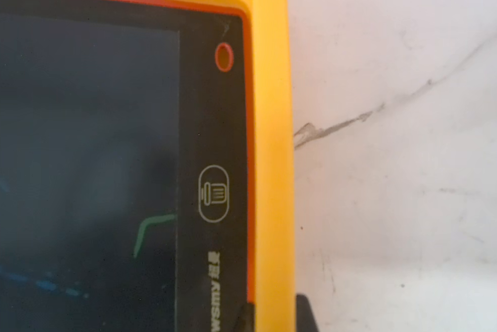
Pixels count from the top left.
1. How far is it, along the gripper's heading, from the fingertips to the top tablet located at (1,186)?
1.8 cm
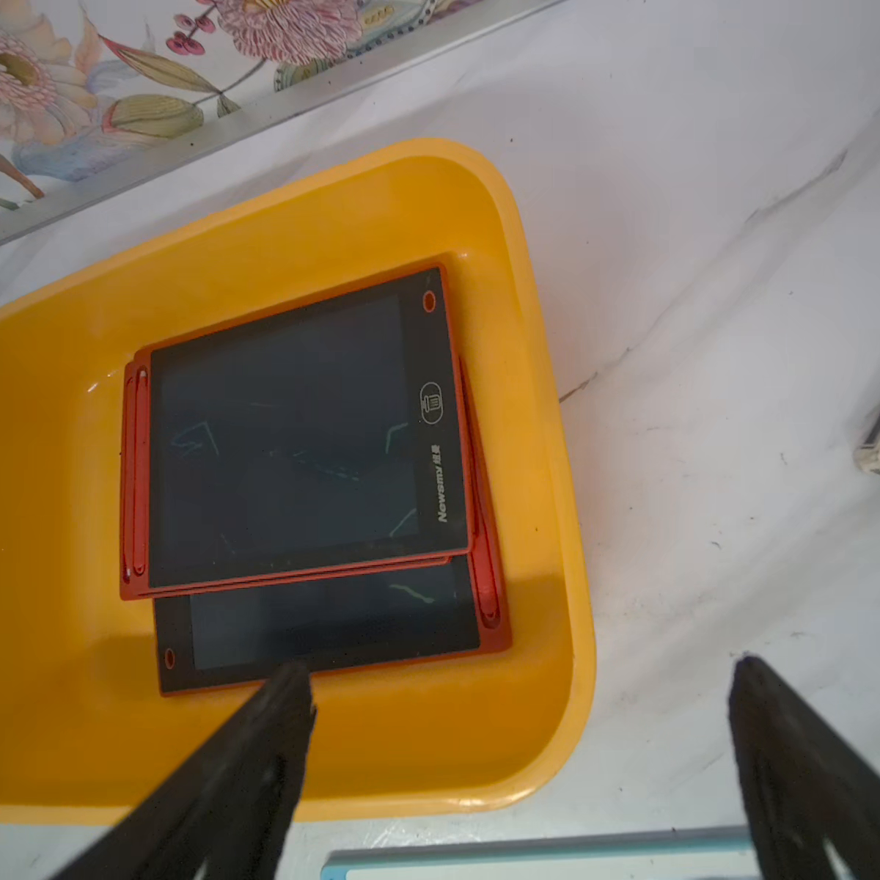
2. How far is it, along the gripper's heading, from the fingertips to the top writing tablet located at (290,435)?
17.5 cm
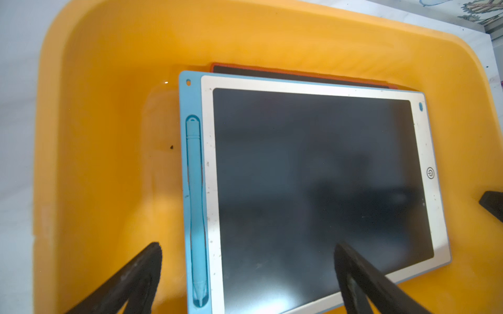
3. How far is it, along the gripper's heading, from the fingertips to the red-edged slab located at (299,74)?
12.8 cm
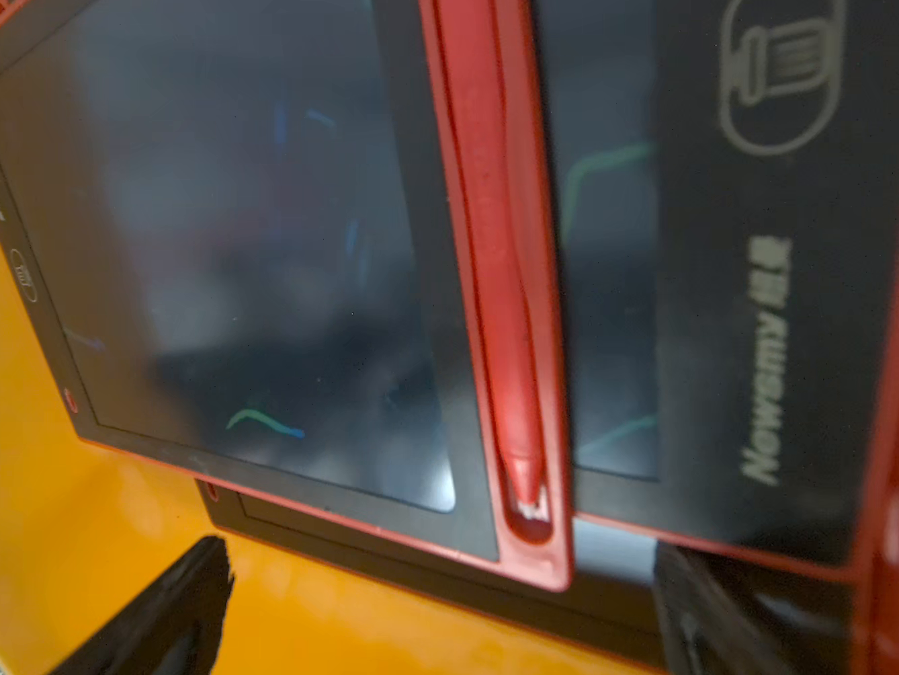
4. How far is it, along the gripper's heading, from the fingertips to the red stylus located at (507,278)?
0.7 cm
